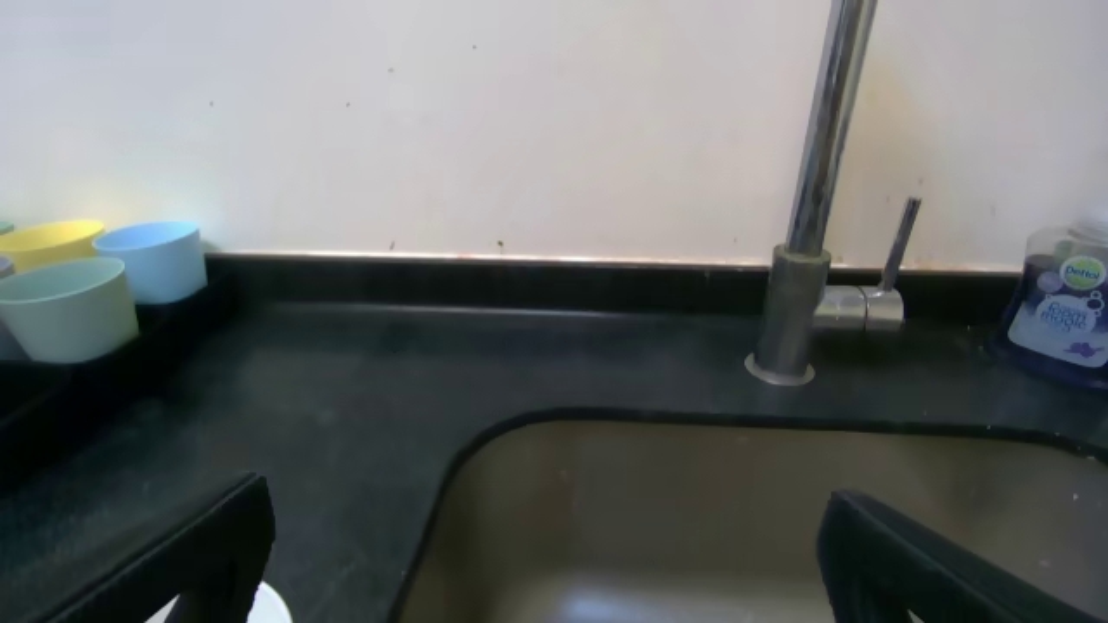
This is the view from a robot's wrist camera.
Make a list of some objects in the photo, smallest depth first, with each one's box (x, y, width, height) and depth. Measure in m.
1. black tray: [0, 272, 239, 218]; 0.334 m
2. light green cup: [0, 258, 138, 105]; 0.361 m
3. metal faucet: [746, 0, 173, 386]; 0.377 m
4. foam hand wash bottle: [995, 209, 113, 180]; 0.406 m
5. brown sink: [398, 421, 710, 202]; 0.408 m
6. white round object: [1073, 208, 35, 36]; 0.411 m
7. light blue cup: [93, 222, 113, 83]; 0.442 m
8. yellow cup: [0, 220, 104, 53]; 0.469 m

